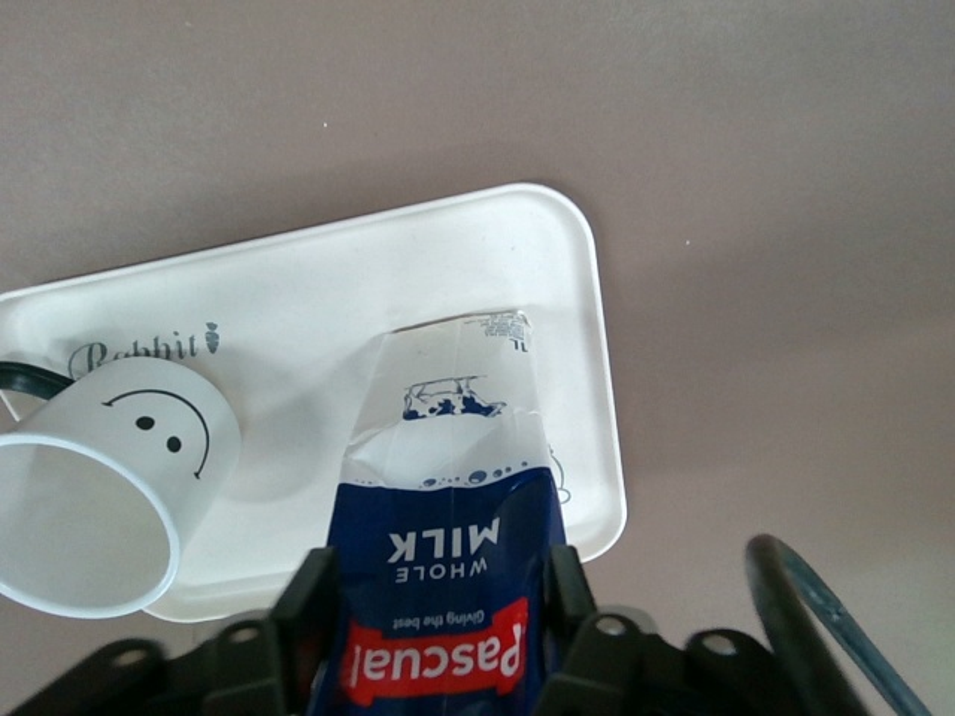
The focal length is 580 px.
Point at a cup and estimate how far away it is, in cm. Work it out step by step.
Position in the image: (67, 470)
Edges: (120, 360), (120, 615)
Apparent size = 615 − 360 = 255 px
Physical size ≈ 11.4 cm
Distance = focal length × physical size / apparent size = 580 × 11.4 / 255 = 25.9 cm
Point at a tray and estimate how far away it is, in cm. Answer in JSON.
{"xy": [276, 316], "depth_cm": 28.2}
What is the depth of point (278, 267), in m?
0.272
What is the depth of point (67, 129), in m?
0.250
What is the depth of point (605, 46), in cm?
24.0
